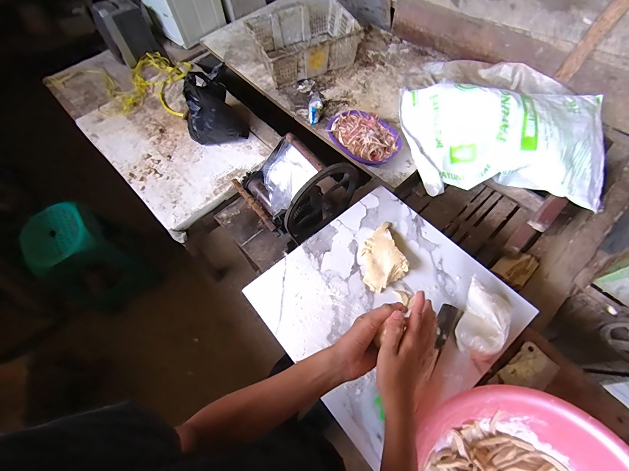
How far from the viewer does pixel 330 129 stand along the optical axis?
46.43 inches

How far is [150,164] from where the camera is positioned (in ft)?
4.07

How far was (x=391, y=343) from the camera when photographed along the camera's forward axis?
0.42 metres

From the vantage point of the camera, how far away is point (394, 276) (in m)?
0.71

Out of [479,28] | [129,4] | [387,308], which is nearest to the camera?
[387,308]

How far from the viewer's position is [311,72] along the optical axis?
4.607 ft

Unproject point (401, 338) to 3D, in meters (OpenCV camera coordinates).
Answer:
(0.128, 0.152, 0.431)

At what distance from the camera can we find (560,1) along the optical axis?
1.11m

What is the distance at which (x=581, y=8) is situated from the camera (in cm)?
108.6

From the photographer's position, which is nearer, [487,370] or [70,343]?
[487,370]

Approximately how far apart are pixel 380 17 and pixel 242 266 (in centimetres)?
161.2

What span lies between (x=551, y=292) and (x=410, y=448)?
813 mm

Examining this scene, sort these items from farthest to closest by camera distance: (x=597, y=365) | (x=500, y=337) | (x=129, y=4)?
(x=129, y=4)
(x=597, y=365)
(x=500, y=337)

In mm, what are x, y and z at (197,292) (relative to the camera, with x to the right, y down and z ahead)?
(-630, 310, 1577)

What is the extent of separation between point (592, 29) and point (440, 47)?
584 millimetres

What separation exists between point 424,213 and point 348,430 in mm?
946

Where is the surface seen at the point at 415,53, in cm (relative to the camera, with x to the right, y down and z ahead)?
(52.2, -93.9, 150.9)

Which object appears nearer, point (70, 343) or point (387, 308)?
point (387, 308)

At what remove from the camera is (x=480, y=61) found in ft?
4.46

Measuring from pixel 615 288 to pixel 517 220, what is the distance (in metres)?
0.45

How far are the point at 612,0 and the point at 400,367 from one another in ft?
4.88

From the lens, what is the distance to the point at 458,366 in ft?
2.00

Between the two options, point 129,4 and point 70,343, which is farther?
point 129,4
